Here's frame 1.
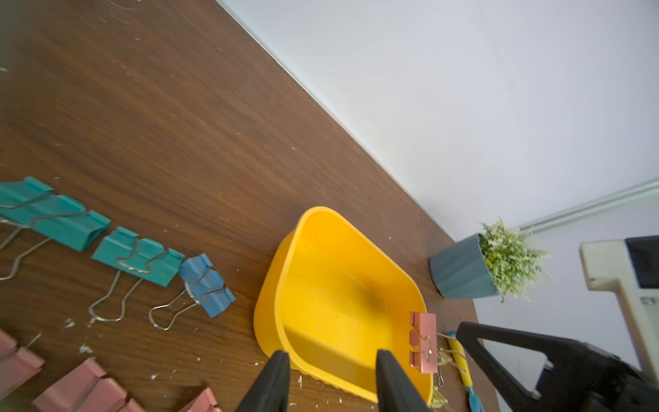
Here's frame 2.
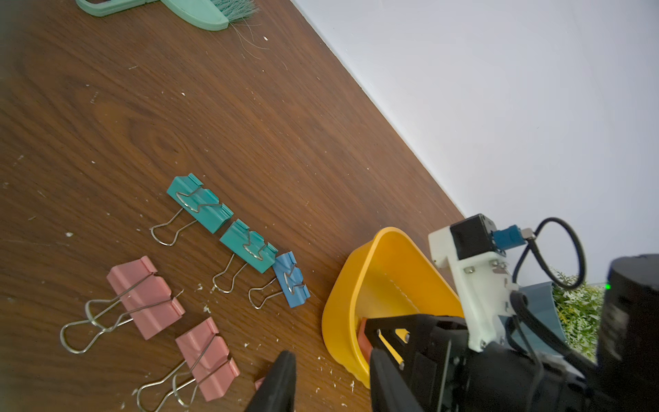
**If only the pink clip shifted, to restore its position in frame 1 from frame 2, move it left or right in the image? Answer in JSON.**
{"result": "right"}

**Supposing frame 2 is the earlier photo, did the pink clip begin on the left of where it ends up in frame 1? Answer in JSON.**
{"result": "yes"}

